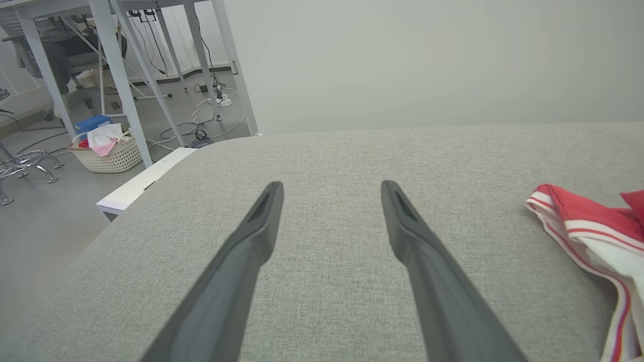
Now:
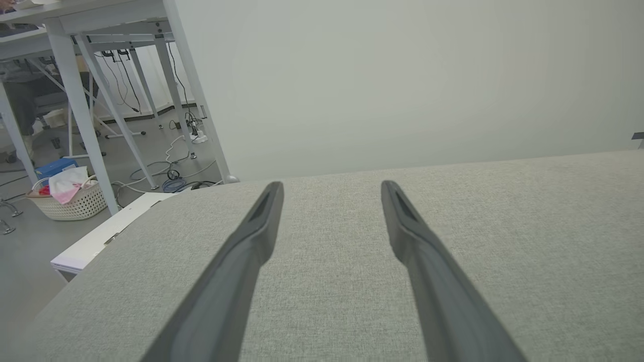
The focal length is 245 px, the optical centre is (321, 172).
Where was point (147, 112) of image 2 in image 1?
[173, 75]
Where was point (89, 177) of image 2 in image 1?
[123, 133]
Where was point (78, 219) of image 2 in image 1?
[115, 172]
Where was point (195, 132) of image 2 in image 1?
[220, 96]
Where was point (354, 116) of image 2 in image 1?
[384, 76]
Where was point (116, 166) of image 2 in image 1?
[147, 125]
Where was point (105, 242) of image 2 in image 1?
[145, 188]
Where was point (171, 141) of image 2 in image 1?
[197, 104]
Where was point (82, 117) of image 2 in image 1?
[119, 73]
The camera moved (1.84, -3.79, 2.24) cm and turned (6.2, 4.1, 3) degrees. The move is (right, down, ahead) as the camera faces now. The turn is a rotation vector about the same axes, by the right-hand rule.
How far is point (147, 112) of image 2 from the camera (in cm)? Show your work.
Same point in image 1: (173, 75)
Lens distortion: small
With the camera's turn undone = (173, 75) rotated by (-6.2, -4.1, -3) degrees = (149, 109)
Shift in y = 109 - 112 = -3 px, too small to triangulate
Depth ≈ 261.1 cm
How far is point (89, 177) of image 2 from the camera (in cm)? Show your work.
Same point in image 1: (123, 133)
Lens distortion: too large to triangulate
Depth ≈ 112.4 cm
